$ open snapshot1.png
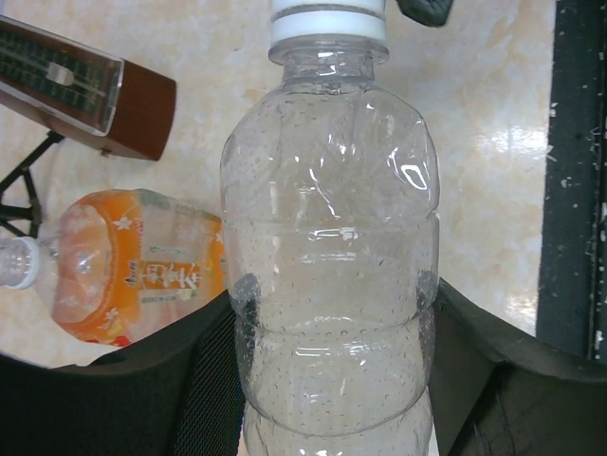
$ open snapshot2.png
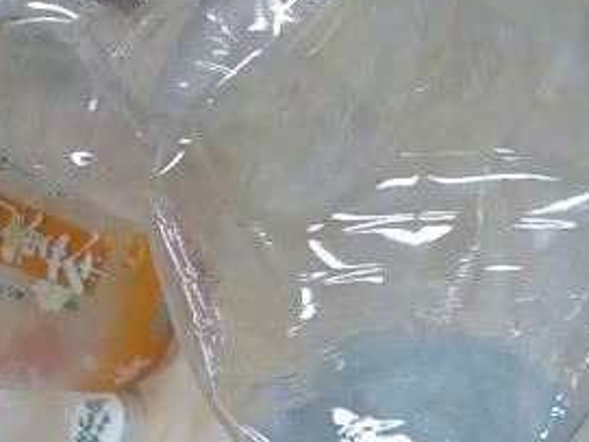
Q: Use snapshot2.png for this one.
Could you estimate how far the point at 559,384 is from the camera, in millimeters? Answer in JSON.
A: {"answer_mm": 88}
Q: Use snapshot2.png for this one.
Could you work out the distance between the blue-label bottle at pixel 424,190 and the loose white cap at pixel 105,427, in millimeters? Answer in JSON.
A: {"answer_mm": 310}
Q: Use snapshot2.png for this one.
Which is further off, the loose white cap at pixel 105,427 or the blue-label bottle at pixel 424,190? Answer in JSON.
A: {"answer": "loose white cap"}
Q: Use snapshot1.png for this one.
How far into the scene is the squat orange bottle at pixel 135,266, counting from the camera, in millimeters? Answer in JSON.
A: {"answer_mm": 296}
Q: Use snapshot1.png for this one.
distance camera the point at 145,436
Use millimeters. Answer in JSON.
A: {"answer_mm": 63}
